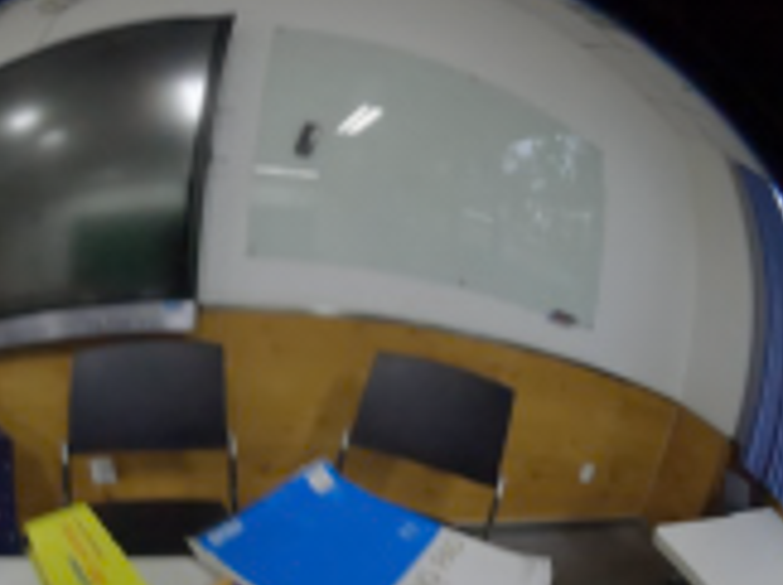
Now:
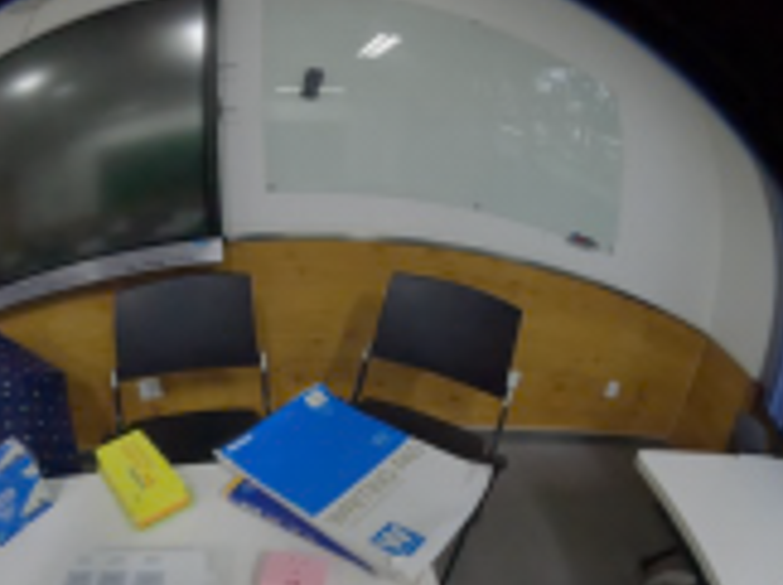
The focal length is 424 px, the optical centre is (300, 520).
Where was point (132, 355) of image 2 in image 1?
[89, 425]
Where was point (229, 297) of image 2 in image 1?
[200, 368]
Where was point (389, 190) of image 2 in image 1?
[375, 262]
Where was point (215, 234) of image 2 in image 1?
[188, 297]
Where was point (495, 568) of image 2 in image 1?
out of view
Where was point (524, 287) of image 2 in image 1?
[505, 370]
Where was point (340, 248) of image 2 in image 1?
[320, 324]
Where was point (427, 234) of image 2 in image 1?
[410, 312]
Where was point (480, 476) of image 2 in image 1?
[540, 571]
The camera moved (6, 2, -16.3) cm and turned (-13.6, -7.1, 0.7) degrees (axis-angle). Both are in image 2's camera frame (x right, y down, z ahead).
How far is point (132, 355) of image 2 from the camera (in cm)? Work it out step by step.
In image 1: (89, 425)
Lens distortion: too large to triangulate
Depth by eye: about 114.4 cm
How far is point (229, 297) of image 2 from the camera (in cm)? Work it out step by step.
In image 1: (200, 368)
Lens distortion: too large to triangulate
Depth by eye: about 108.7 cm
